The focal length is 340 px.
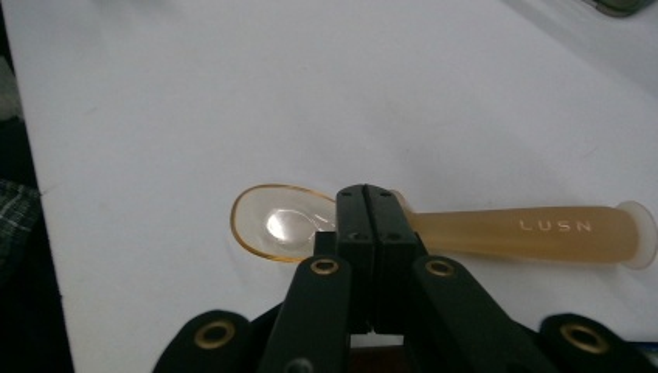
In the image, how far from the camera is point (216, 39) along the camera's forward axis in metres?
0.182

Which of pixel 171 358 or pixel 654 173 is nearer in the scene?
pixel 171 358

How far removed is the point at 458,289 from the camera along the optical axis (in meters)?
0.061

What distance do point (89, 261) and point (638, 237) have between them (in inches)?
7.39

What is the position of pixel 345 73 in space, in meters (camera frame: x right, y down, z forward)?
(0.008, -0.054, 0.160)

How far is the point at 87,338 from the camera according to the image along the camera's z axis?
0.115m

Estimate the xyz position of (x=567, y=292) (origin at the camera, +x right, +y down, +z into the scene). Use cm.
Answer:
(7.6, 3.4, 10.7)

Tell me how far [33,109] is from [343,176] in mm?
166

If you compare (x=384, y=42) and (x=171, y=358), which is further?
(x=384, y=42)

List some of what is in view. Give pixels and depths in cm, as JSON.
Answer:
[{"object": "amber translucent spoon", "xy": [503, 229], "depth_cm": 10.6}]

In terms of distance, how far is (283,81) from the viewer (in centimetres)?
16.2

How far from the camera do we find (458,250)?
0.367 ft

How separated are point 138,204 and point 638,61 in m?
0.221

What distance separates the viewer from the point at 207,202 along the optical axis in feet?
0.445

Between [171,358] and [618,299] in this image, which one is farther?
[618,299]

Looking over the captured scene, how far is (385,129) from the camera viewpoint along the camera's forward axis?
0.143 m

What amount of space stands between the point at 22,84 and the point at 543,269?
0.859ft

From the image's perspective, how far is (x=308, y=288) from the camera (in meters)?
0.061
